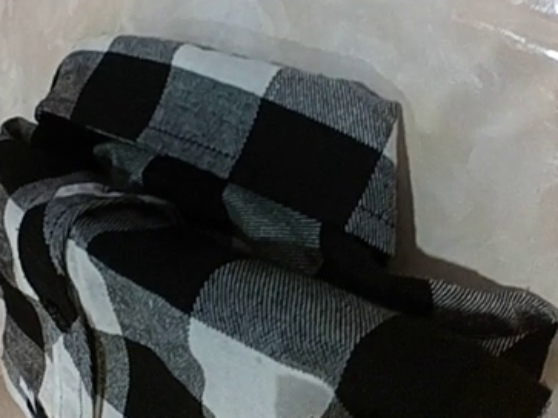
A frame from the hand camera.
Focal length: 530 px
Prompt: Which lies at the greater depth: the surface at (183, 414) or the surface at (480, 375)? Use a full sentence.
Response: As for the surface at (183, 414) and the surface at (480, 375), the farther away is the surface at (183, 414).

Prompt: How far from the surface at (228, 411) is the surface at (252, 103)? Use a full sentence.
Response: From the surface at (252, 103) to the surface at (228, 411) it is 86 millimeters.

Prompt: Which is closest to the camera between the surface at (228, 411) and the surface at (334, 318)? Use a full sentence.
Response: Depth-wise, of the surface at (228, 411) and the surface at (334, 318), the nearer is the surface at (334, 318).

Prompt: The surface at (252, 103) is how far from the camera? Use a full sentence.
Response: Measured from the camera, the surface at (252, 103) is 149 millimeters away.

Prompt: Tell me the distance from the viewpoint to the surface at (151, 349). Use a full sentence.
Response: Relative to the camera, the surface at (151, 349) sits at a depth of 144 millimeters.

